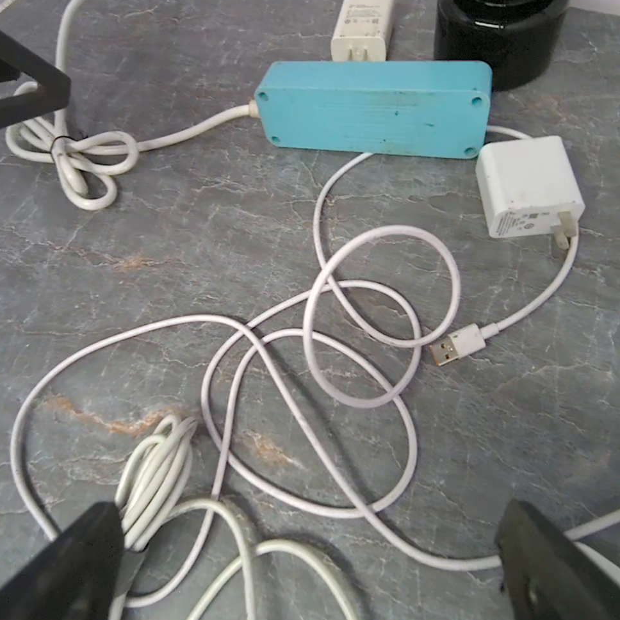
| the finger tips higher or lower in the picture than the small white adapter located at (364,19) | lower |
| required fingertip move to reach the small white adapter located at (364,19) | 4.5 cm to the right, then 11.2 cm up, then 33.1 cm forward |
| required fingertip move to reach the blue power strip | 5.3 cm to the right, then 6.0 cm up, then 23.2 cm forward |
